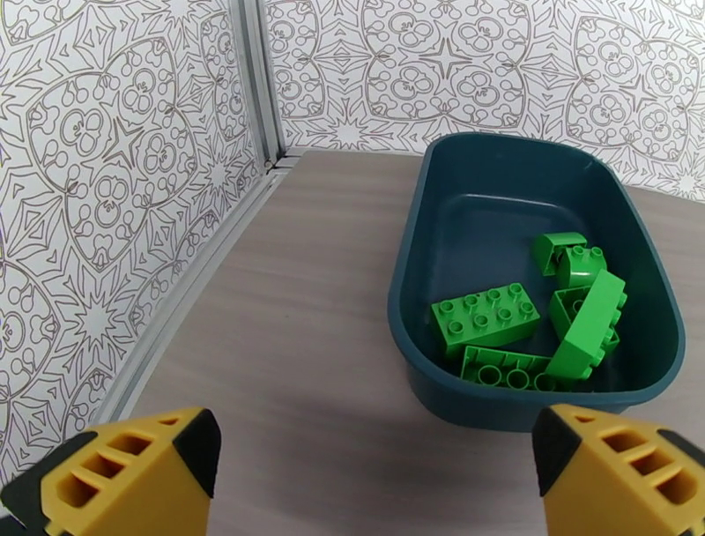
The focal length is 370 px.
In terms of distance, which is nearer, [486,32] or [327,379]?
[327,379]

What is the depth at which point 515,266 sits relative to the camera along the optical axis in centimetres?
26.8

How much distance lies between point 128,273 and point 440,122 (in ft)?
1.239

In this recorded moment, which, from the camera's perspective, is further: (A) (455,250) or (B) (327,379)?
(A) (455,250)

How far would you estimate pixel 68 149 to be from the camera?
19.5 cm

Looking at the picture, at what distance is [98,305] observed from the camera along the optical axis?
0.812 ft

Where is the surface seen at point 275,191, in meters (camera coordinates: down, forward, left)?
(-0.071, 0.375, 0.094)

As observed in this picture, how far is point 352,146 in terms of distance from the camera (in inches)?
18.50

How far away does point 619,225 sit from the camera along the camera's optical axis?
225 mm

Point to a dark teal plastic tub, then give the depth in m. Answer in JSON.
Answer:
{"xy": [476, 220], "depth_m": 0.308}

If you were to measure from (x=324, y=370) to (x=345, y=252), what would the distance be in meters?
0.109

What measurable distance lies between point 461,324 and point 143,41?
34.5cm

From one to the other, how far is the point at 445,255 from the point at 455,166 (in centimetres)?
8.3

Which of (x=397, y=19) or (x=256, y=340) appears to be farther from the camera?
(x=397, y=19)

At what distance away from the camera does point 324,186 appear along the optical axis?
14.76 inches

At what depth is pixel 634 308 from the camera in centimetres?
18.6

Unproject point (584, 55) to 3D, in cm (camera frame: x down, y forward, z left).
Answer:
(-22.7, 30.5, -24.5)

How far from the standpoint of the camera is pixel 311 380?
0.214m
